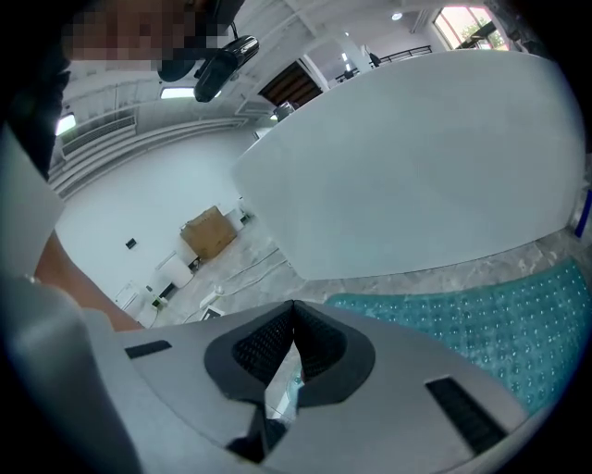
Let me know the depth of the spot at column 221, row 256. Measure in inches.
69.8 in
farther from camera: the spot at column 341, row 294 or the spot at column 197, row 157?
The spot at column 197, row 157
If I drew a straight line from the spot at column 299, row 193 to the spot at column 271, row 136, how long would it be (inches)?
6.6 in
